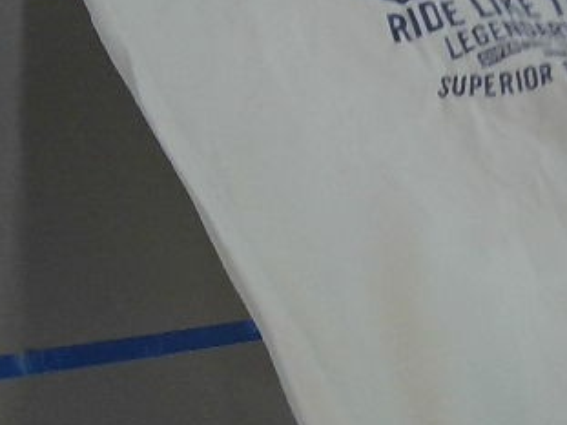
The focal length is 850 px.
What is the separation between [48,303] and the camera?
14.76 inches

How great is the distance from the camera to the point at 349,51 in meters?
0.392

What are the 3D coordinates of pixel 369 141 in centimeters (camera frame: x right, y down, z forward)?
(3.8, -3.2, 37.4)

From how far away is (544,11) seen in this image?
0.413m

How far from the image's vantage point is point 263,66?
0.382m

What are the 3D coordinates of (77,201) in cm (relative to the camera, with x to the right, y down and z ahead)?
(-8.8, -0.5, 37.7)

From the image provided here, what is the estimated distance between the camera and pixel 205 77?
0.380m

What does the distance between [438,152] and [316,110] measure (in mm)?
58

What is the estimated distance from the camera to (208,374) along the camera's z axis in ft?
1.286

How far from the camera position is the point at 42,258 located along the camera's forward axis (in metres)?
0.374

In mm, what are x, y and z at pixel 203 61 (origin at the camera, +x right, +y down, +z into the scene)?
(-35, -67, 383)

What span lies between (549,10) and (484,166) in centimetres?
9.8

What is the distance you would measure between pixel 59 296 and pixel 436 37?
0.207 m

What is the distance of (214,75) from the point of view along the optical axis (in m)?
0.380

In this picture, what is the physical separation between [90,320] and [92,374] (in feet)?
0.079

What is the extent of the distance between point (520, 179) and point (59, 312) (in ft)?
0.692

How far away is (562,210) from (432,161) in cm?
6.3

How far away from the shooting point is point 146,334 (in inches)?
15.16
